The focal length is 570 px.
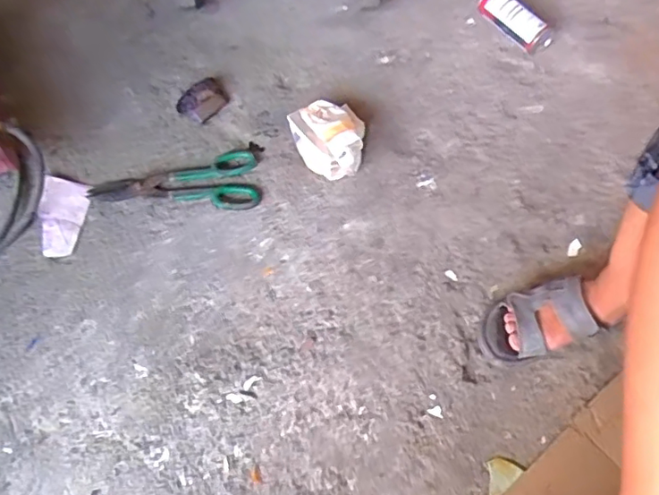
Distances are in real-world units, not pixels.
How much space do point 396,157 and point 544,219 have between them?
0.28m

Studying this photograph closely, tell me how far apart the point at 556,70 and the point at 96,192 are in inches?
37.38

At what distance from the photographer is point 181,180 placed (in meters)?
1.02

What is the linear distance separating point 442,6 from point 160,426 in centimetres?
102.1

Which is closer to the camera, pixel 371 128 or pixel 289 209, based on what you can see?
pixel 289 209

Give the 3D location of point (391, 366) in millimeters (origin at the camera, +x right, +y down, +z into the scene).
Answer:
(94, 181, 871)

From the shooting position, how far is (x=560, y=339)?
0.85 m

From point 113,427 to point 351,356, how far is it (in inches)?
14.20

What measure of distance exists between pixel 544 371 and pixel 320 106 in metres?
0.58

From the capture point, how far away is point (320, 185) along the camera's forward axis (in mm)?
1009

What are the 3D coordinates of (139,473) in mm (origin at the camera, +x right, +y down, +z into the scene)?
(-262, 313, 795)

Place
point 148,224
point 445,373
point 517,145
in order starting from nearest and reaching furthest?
1. point 445,373
2. point 148,224
3. point 517,145

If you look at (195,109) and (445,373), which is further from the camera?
(195,109)

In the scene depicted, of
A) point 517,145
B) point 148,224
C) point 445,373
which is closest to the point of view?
point 445,373

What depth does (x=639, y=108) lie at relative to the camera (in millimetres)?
1162

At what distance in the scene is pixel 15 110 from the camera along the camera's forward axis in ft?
3.47

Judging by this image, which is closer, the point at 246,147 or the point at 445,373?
the point at 445,373

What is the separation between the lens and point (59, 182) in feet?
3.29

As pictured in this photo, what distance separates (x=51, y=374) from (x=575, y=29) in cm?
122.2

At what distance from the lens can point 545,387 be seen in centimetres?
86.1

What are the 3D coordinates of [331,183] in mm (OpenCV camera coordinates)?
(3, -112, 1011)

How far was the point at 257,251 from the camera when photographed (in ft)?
3.16

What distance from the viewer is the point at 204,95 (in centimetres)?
106.6
